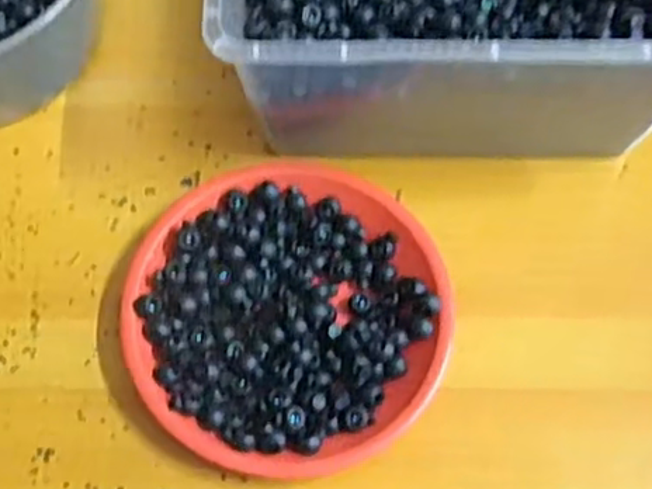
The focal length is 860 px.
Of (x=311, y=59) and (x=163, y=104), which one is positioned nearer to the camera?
(x=311, y=59)

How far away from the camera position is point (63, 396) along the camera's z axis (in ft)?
1.696

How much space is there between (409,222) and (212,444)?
182 millimetres

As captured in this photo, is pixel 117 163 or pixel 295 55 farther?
pixel 117 163

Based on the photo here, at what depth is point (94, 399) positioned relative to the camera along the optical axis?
51.8 centimetres

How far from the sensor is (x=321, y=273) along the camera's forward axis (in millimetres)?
539

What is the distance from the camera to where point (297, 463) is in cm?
48.4

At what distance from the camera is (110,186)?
0.575m

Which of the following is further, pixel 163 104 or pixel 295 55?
pixel 163 104

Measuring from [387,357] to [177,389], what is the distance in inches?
4.90

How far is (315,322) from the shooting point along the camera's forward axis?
51.6 centimetres

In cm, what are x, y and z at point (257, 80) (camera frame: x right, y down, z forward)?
(-4.0, -9.3, 50.7)

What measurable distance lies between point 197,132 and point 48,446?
0.232m

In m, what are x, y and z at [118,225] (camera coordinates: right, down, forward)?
(-0.137, -0.012, 0.563)

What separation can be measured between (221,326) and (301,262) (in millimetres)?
66

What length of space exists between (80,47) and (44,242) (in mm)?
145

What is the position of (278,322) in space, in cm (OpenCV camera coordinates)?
(-2.9, 4.8, 51.6)

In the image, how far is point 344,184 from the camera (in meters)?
0.551

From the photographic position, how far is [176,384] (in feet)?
1.624

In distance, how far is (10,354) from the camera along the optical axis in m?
0.526

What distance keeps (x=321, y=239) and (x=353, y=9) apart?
0.144 meters
